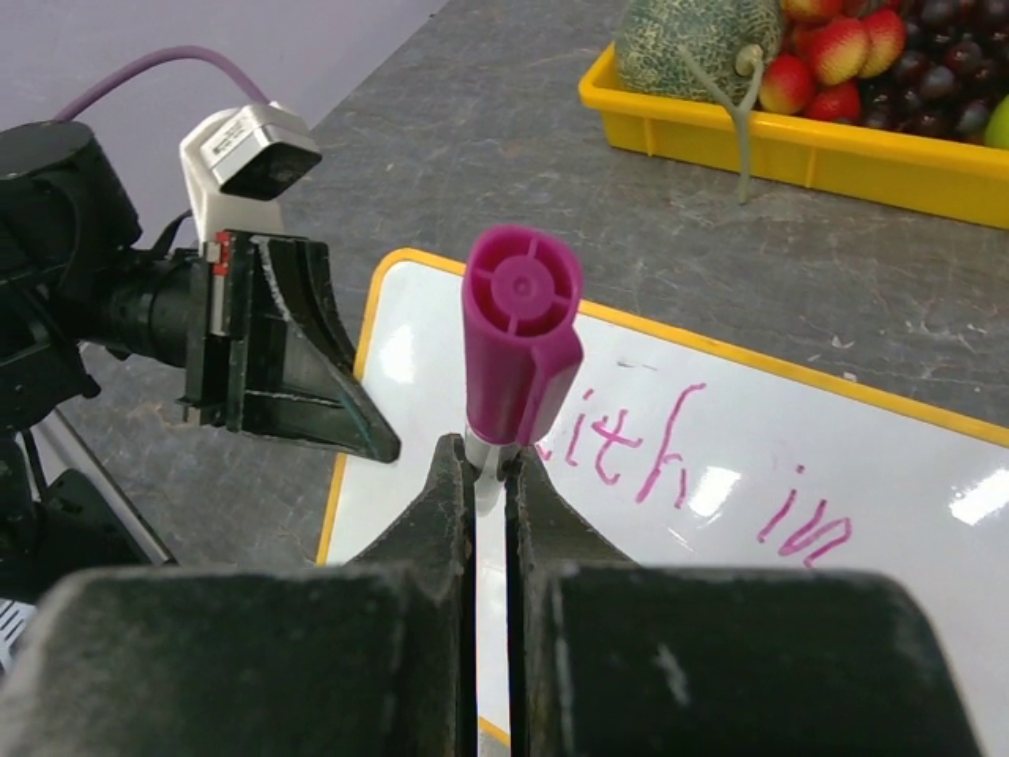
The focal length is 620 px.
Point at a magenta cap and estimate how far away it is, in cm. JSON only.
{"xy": [524, 279], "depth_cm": 6.3}
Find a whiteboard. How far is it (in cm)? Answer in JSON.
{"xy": [702, 450], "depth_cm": 23.7}
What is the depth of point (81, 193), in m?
0.282
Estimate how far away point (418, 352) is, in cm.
29.4
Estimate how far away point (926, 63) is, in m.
0.403
